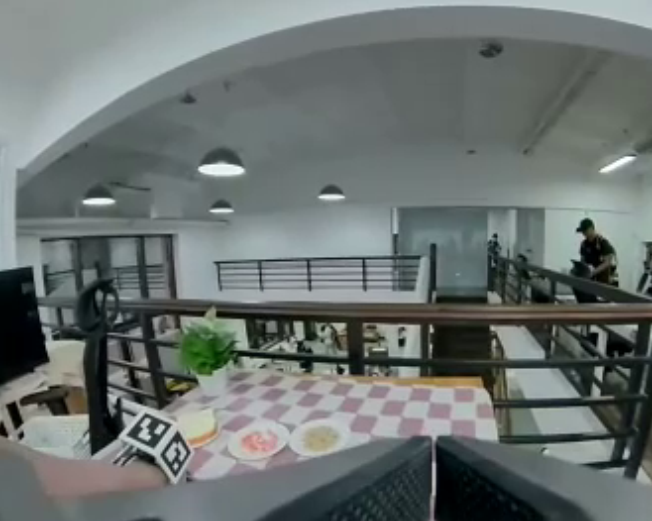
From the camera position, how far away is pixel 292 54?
1.381 meters

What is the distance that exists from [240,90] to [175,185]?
2.974 m

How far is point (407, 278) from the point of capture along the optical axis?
6423 millimetres

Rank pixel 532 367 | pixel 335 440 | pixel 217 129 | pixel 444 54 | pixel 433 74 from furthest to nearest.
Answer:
pixel 217 129
pixel 433 74
pixel 444 54
pixel 532 367
pixel 335 440

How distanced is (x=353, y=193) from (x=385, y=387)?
560.4 cm

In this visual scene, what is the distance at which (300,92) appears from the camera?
4178 mm

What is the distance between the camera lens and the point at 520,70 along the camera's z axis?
9.499ft

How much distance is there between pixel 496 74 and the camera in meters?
3.106

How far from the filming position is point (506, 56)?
2740mm

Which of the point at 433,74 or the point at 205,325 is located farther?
the point at 433,74

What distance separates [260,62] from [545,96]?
3.956m

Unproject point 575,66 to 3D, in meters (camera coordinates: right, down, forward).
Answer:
(2.686, -2.477, 2.436)

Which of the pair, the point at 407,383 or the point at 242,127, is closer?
the point at 407,383

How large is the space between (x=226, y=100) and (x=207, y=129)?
105.3 cm

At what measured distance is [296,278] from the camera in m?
7.553

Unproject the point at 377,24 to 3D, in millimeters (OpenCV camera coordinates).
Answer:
(143, -991, 1110)

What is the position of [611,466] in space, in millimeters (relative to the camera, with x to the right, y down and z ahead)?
(1249, 976, 764)

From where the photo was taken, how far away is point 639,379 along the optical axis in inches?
30.57

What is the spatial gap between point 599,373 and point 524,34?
235.8cm

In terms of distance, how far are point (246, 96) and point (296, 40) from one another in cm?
339.7

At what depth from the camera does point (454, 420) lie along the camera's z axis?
673 mm

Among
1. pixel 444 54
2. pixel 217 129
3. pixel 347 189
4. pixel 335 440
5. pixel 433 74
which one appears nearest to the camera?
pixel 335 440

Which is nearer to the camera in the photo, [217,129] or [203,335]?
[203,335]
